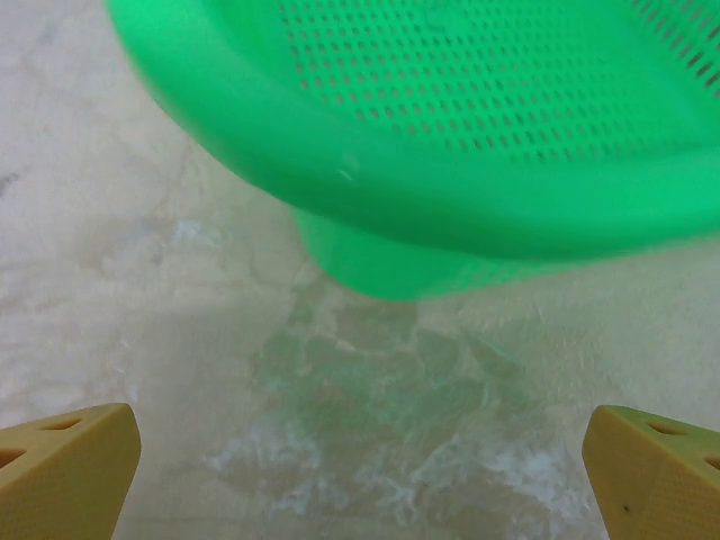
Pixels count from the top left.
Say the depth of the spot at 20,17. 206 millimeters.
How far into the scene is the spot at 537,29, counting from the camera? 244 millimeters.
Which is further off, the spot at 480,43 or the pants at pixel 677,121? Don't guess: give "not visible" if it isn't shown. not visible
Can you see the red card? No.
